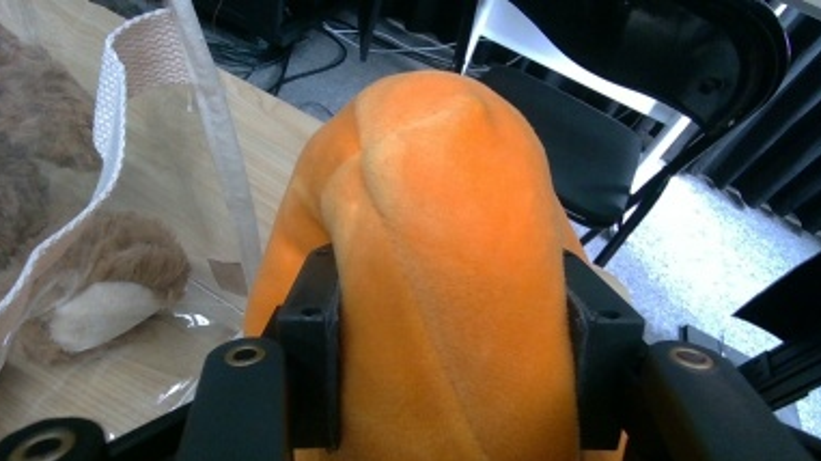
Q: Distance of the pale sole seen at (x=113, y=296) from the lens? Answer in cm. Just the number.
A: 21.4
Q: how long is the pale sole seen at (x=113, y=296)
Answer in cm. Just the number.
A: 4.5
